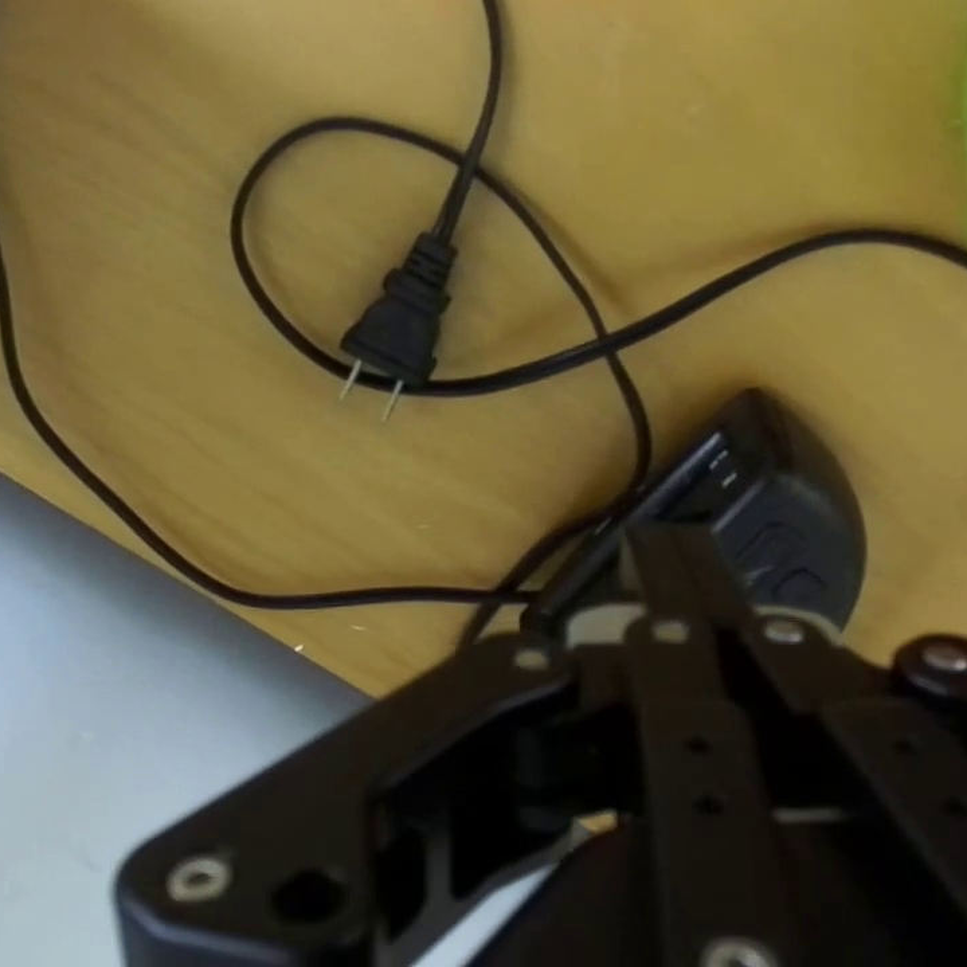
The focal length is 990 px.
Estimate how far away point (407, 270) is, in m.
0.252
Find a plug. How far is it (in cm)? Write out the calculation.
Position in the image: (390, 340)
Endpoints: (371, 304), (434, 349)
Apparent size = sqrt((434 - 371)^2 + (349 - 304)^2) = 77 px
Actual size ≈ 2.0 cm
Distance = focal length * actual size / apparent size = 990 * 2.0 / 77 = 25.7 cm
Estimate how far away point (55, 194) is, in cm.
26.3
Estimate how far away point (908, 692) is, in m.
0.115
